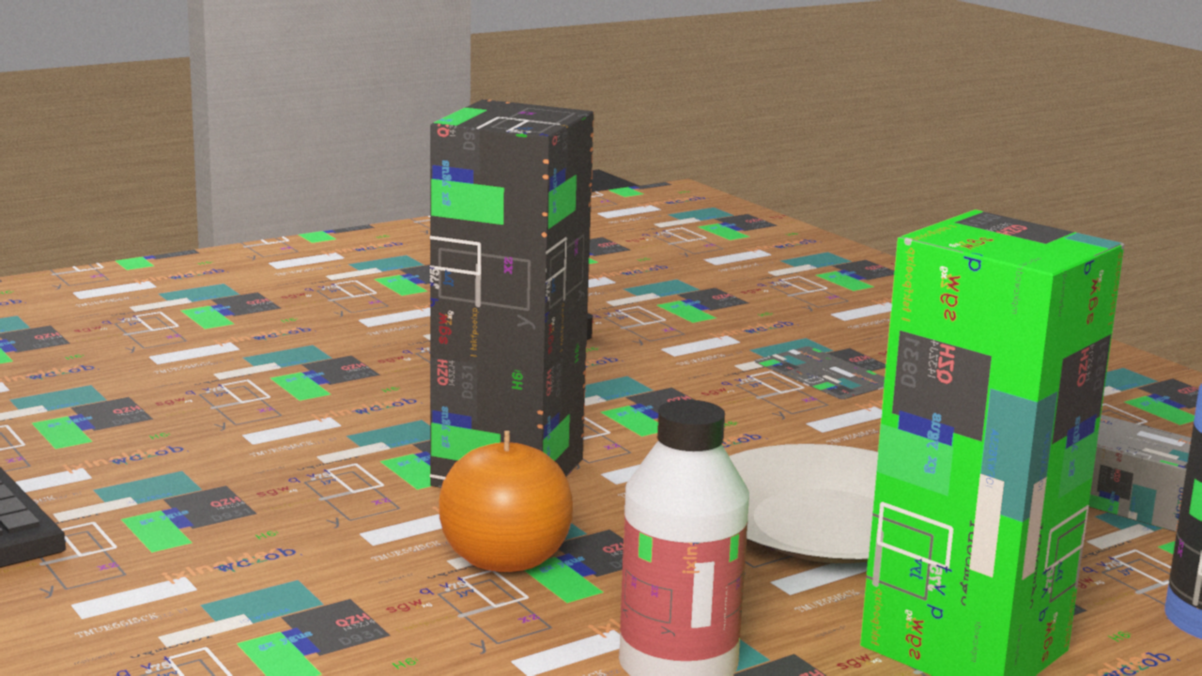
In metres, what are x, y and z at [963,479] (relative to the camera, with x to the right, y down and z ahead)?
(0.161, 0.063, 0.786)

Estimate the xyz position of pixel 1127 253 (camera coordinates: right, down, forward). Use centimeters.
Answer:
(112.5, -18.2, 377.6)

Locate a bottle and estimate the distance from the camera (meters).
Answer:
[684,550], 0.781 meters

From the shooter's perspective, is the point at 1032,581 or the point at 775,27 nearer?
the point at 1032,581

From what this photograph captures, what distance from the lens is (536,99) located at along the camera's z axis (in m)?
5.045

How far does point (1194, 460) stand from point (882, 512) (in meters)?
0.162

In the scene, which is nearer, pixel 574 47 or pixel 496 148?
pixel 496 148

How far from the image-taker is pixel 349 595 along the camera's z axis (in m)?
0.880

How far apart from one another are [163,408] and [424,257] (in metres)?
0.359

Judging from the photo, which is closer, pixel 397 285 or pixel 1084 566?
pixel 1084 566

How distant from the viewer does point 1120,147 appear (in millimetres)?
4712

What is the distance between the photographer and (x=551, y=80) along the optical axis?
5317 mm

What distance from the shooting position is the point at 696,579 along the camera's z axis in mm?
786

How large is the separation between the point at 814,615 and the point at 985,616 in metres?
0.106

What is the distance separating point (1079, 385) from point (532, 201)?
0.991 ft

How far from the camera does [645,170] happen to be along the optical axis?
4.317m

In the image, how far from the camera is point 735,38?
6.107m

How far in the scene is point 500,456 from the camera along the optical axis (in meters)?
0.891
